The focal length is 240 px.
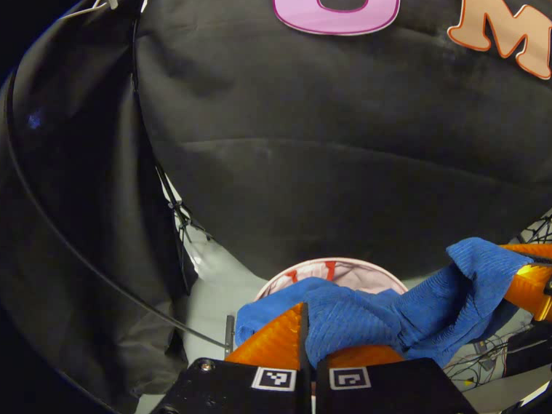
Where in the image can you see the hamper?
[351, 270]

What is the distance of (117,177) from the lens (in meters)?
0.447

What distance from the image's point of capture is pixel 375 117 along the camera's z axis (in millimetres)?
404

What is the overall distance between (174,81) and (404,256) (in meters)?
0.835

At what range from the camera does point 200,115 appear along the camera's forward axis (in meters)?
0.467

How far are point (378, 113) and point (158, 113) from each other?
505 mm

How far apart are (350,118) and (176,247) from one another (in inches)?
25.88

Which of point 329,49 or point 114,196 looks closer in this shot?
point 329,49

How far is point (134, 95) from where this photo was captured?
17.37 inches

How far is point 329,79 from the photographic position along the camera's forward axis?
1.256 ft

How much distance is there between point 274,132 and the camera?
0.464 meters

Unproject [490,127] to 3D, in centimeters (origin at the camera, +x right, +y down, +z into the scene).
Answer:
(48.2, -21.0, 33.2)

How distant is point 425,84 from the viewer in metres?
0.333

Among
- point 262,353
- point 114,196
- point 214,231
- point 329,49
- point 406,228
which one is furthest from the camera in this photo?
point 214,231

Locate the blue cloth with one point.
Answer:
(402, 312)

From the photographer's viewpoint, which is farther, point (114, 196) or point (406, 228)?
point (406, 228)

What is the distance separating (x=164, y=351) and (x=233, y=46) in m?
1.027

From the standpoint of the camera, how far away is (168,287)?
0.676 m

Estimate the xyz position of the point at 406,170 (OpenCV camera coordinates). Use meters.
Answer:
(0.289, -0.093, 0.453)
